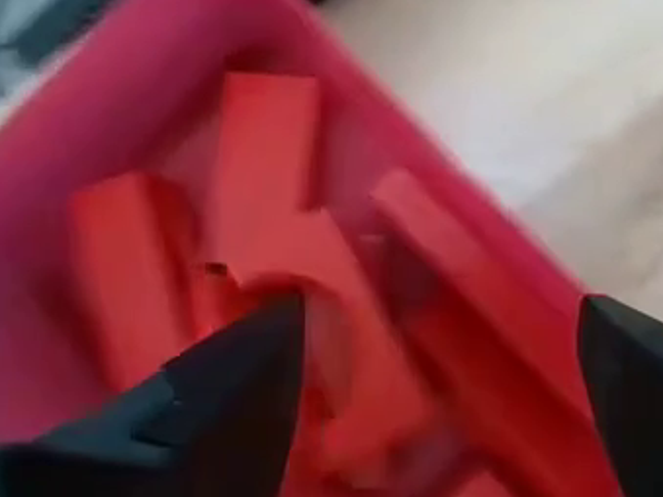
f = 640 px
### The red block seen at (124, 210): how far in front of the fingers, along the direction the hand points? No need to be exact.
3 inches.

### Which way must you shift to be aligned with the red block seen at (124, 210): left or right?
Left.

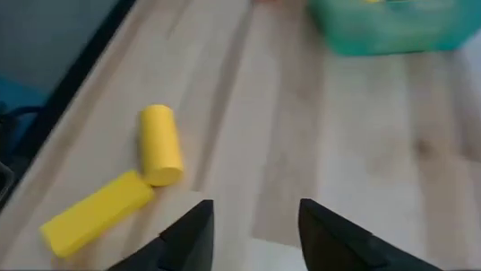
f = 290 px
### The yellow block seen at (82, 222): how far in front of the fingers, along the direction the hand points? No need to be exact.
3 inches.

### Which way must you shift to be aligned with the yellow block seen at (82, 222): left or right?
Left.

